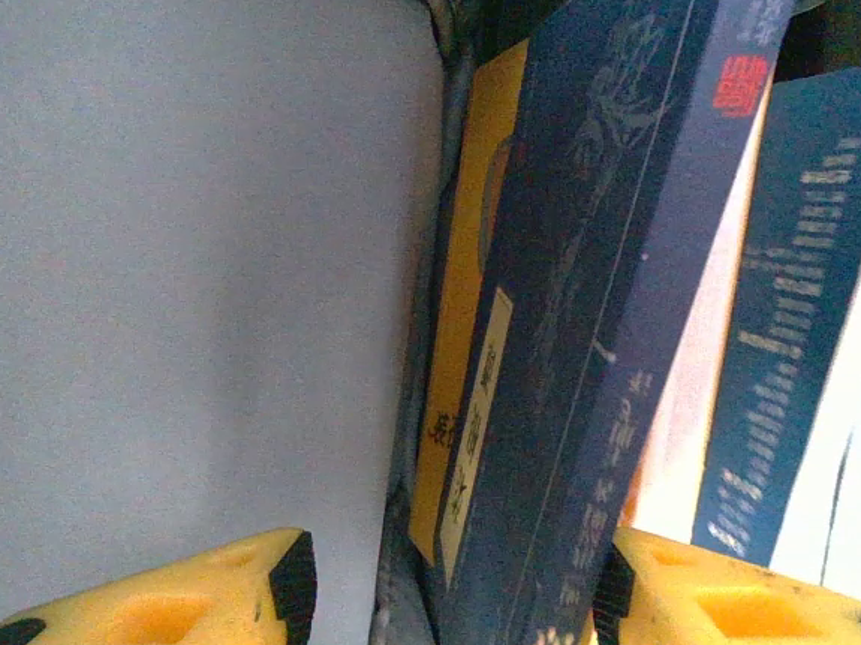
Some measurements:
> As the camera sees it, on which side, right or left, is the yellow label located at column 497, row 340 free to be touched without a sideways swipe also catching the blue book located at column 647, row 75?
left
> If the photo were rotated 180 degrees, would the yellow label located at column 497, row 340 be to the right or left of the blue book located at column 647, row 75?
right
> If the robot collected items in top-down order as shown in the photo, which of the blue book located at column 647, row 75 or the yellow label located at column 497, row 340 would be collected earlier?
the blue book
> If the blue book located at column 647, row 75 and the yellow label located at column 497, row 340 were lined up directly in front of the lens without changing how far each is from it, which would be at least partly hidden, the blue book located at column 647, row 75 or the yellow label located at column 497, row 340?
the yellow label
